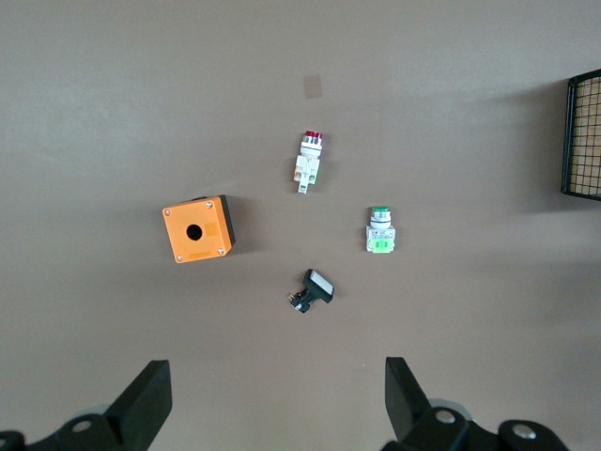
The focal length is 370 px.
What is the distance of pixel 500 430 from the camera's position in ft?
0.329

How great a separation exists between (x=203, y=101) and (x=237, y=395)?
0.473 meters

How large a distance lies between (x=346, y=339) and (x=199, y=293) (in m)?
0.244

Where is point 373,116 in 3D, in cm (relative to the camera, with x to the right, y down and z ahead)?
(9.7, -15.6, 50.3)

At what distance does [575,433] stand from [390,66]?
26.19 inches

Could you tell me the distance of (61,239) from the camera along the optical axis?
1.837 ft

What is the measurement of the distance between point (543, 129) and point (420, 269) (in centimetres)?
25.7

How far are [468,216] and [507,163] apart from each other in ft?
0.298

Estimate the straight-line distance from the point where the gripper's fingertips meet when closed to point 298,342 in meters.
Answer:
0.439

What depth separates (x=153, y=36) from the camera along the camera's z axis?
0.489m

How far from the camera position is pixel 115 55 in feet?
1.628

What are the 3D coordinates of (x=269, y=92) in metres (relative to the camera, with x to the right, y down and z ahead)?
(-0.047, -0.189, 0.501)

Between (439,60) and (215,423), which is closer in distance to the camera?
(439,60)

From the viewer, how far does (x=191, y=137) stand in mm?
518

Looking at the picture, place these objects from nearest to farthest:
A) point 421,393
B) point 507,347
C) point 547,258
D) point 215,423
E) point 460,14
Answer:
point 421,393 < point 460,14 < point 547,258 < point 507,347 < point 215,423

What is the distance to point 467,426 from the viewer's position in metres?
0.101

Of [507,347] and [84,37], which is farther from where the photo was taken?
[507,347]

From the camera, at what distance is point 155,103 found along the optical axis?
509 millimetres

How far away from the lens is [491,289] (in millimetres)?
554

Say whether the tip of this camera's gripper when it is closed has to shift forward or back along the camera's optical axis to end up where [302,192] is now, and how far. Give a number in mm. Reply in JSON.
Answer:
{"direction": "forward", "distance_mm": 342}

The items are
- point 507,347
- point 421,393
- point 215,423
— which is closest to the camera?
point 421,393

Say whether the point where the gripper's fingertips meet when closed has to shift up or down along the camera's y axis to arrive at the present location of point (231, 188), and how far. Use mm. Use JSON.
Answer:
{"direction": "up", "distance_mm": 122}

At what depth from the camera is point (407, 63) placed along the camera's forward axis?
1.593 ft

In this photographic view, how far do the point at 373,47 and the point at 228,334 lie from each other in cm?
47.6

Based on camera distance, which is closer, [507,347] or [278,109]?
[278,109]

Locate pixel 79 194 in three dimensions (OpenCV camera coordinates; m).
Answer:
(-0.337, -0.052, 0.543)

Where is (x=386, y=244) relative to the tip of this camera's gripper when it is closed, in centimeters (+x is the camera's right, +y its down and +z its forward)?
(12.8, -4.1, 35.1)
